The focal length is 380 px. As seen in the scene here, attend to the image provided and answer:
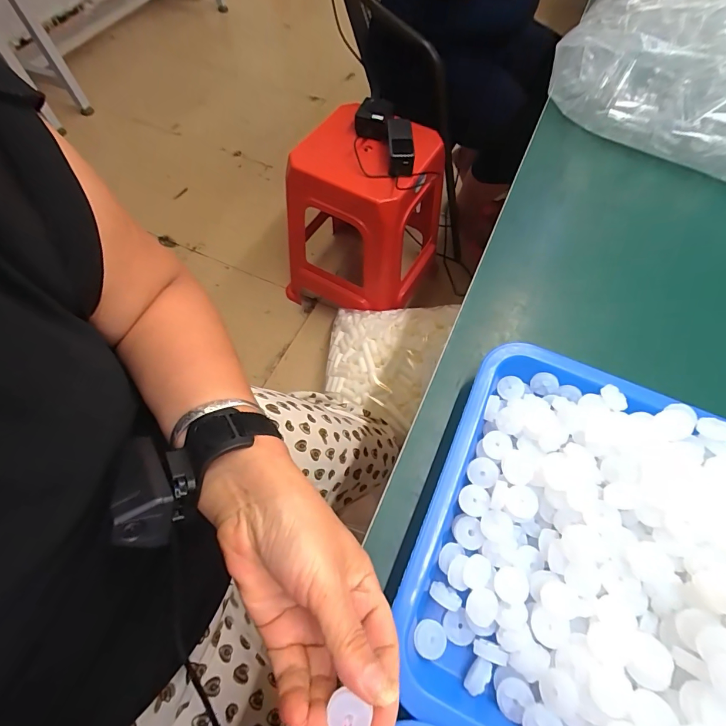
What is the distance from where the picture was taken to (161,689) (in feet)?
1.16

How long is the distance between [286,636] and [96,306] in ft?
0.78

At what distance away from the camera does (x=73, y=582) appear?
0.919 ft

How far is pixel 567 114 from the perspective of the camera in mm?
540

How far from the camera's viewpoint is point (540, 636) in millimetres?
231

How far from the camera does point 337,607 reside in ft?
0.62

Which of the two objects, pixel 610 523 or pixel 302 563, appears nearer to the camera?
pixel 302 563

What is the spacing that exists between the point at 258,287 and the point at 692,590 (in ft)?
4.27

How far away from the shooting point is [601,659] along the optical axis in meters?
0.22

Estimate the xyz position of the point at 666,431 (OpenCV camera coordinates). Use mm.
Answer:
(218, 49, 275)

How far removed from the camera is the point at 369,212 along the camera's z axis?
885 mm

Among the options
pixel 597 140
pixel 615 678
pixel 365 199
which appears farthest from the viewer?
pixel 365 199

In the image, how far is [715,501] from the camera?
24.8 centimetres

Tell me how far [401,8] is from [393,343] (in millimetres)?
999

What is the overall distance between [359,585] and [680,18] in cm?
74.4

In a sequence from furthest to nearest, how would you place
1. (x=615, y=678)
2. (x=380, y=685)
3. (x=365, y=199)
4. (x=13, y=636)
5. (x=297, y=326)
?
(x=297, y=326)
(x=365, y=199)
(x=13, y=636)
(x=615, y=678)
(x=380, y=685)

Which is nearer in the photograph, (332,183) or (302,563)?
(302,563)

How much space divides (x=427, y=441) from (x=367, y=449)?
1.056ft

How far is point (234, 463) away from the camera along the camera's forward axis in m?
0.23

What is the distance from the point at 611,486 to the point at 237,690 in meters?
0.42

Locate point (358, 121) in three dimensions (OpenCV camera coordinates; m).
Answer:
(-0.012, -0.592, 0.939)

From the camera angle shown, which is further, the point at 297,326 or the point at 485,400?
the point at 297,326

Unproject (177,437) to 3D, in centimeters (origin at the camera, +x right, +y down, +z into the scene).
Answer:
(-12.0, 4.8, 24.8)
